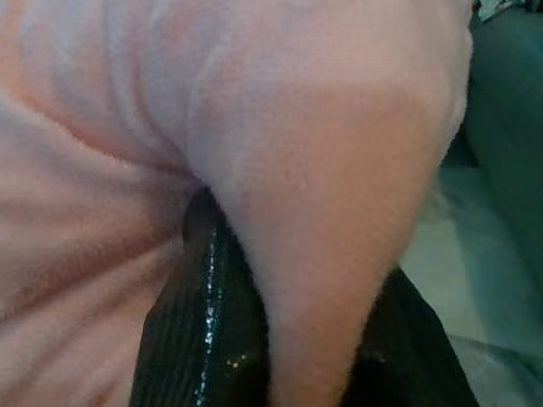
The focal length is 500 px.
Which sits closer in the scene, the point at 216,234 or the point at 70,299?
the point at 216,234

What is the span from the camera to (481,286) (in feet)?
3.33

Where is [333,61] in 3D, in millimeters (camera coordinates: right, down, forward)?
(8, -18, 62)

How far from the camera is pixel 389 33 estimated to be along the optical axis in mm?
66

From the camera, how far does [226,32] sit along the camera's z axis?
0.230 ft

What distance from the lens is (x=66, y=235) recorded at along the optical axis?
0.316 ft

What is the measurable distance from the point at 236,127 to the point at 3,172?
5.6cm

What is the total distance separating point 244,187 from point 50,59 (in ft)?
0.19

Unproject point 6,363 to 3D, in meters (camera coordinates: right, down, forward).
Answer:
(-0.049, 0.030, 0.090)

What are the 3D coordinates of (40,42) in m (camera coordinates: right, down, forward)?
(-0.047, -0.033, 0.096)

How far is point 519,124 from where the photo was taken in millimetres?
957

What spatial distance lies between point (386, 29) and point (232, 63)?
21 mm

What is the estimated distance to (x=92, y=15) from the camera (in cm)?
9.1

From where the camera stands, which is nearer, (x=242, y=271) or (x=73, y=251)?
(x=242, y=271)

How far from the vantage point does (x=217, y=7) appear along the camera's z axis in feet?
0.24

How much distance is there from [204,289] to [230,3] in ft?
0.14

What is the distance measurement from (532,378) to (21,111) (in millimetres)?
960

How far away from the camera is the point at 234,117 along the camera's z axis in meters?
0.07

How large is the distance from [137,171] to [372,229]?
0.05 metres

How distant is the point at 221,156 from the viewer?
0.07 metres
